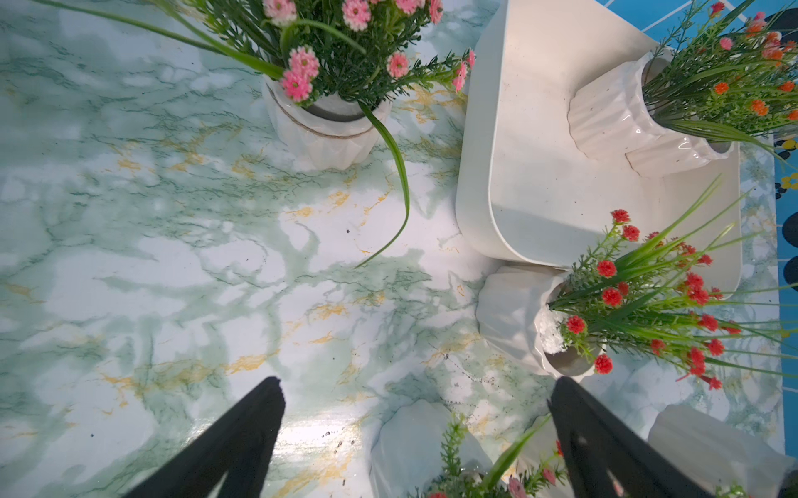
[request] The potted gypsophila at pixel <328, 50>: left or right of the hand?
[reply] left
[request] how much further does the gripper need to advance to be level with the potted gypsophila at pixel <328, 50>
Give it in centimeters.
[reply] 9.0
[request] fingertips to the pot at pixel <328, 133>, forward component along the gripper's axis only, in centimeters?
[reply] 12.6
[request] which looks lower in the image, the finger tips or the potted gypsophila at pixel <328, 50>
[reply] the finger tips
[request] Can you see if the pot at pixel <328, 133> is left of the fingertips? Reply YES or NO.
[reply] YES
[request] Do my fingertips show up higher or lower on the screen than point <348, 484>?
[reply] higher
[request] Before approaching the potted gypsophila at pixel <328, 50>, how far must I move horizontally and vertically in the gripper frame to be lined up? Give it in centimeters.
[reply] left: 3.9, up: 10.1
